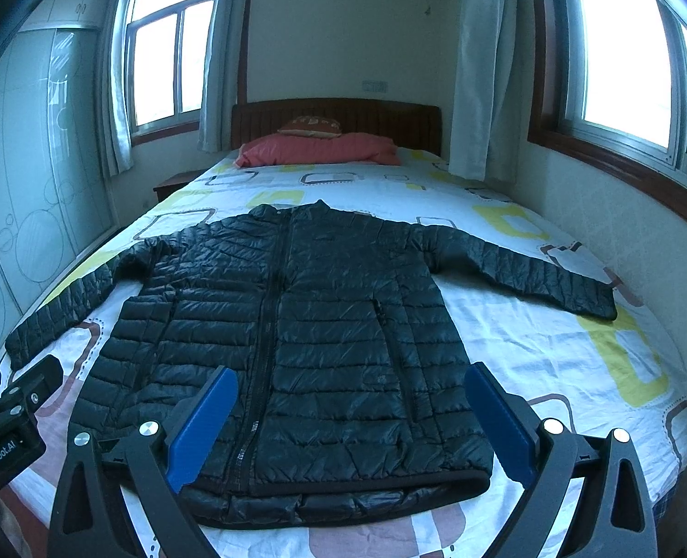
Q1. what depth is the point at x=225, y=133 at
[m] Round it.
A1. 1.63 m.

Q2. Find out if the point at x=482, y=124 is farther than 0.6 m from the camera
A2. Yes.

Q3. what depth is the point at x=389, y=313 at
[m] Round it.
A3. 0.39 m.

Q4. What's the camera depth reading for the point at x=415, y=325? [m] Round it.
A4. 0.37 m.

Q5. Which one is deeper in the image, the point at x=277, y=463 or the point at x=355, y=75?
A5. The point at x=355, y=75.

